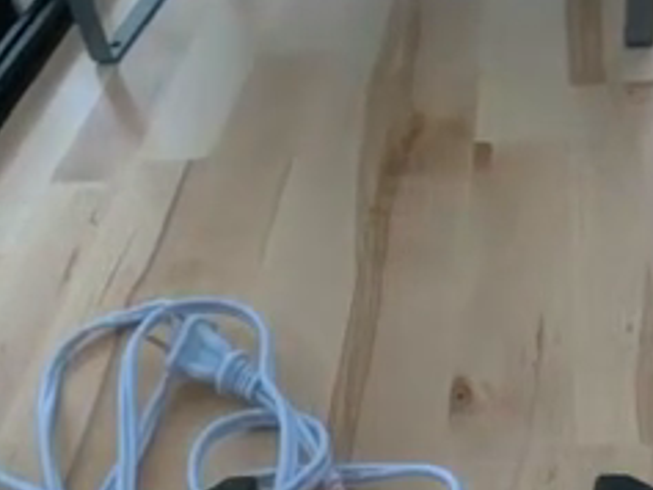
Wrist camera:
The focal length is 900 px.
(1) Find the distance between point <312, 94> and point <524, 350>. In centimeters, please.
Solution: about 21.8 centimeters
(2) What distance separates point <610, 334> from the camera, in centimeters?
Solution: about 32.7 centimeters
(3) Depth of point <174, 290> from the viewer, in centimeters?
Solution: about 39.2 centimeters
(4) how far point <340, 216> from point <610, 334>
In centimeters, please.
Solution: about 13.7 centimeters
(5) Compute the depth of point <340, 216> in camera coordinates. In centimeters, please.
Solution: about 41.0 centimeters
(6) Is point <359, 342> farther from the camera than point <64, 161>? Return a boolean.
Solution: false
